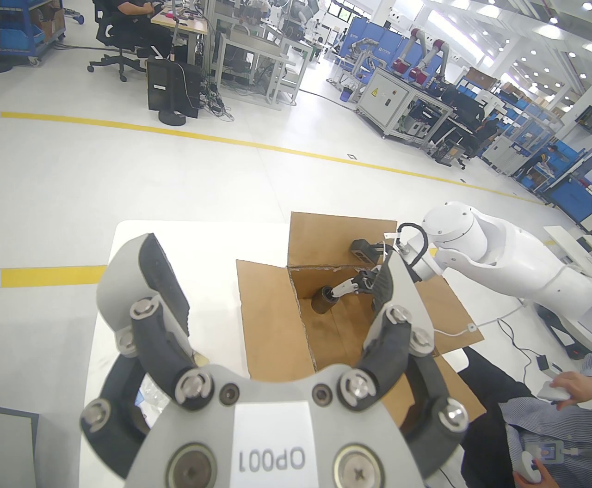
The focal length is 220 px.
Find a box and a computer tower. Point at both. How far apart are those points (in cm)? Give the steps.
Box: pixel (290, 343), depth: about 35.6 cm
Computer tower: pixel (173, 83), depth: about 201.6 cm
Offset in the image plane: about 194.8 cm
Depth offset = 201.6 - 35.6 = 166.0 cm
Distance = sqrt(offset in the image plane^2 + depth offset^2) = sqrt(194.8^2 + 166.0^2) = 255.9 cm
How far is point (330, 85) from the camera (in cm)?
535.5
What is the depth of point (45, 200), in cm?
118.1
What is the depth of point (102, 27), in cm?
209.5
